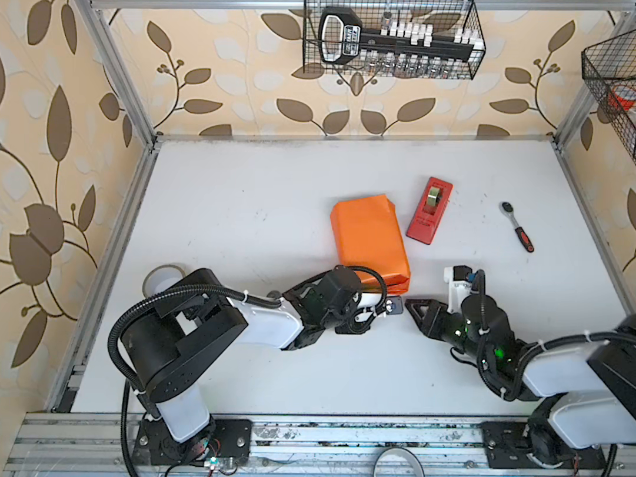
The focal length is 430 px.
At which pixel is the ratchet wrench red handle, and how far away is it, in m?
(506, 207), 1.061 m
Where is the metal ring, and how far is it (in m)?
(398, 474), 0.729 m
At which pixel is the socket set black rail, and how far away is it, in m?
(399, 47), 0.860 m
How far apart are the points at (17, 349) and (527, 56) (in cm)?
123.4
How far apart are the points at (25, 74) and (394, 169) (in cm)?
85.4
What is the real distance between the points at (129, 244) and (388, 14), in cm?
78.1
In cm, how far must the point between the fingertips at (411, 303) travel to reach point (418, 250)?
15.9
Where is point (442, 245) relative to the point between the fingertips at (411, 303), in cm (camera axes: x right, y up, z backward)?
9.6, 10.1, -12.0
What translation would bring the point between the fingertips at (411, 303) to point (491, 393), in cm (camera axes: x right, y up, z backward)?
8.6, -8.4, 21.0
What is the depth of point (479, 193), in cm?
110.2
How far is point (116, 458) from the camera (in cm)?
74.0
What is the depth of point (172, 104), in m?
1.187
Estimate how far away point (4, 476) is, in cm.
73.2
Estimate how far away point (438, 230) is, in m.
1.040
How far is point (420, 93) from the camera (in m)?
1.144
